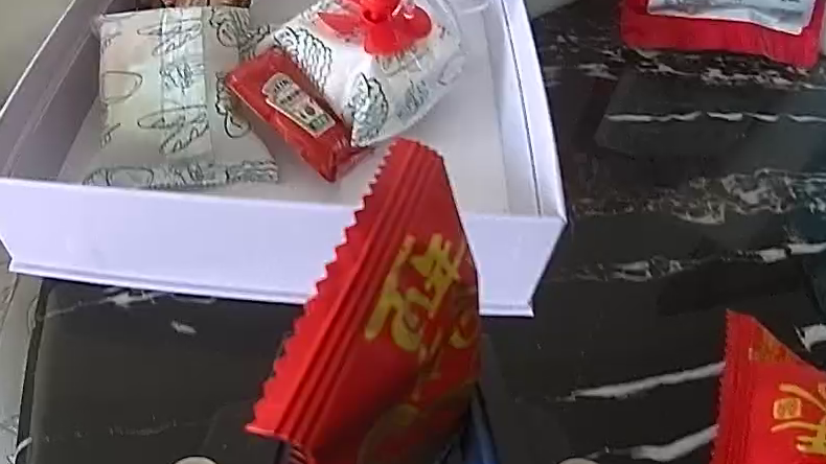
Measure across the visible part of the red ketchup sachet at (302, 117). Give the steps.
Real size ≈ 6.7 cm
Edge pixels: (245, 60), (348, 163)
Apparent size = sqrt((348 - 245)^2 + (163 - 60)^2) = 146 px
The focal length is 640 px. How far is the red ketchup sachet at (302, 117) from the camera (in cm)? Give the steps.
Depth = focal length * real size / apparent size = 640 * 6.7 / 146 = 29.4 cm
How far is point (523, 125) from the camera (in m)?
0.275
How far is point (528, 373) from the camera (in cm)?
23.4
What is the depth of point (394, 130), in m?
0.294
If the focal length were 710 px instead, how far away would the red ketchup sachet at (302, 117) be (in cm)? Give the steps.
Depth = focal length * real size / apparent size = 710 * 6.7 / 146 = 32.6 cm
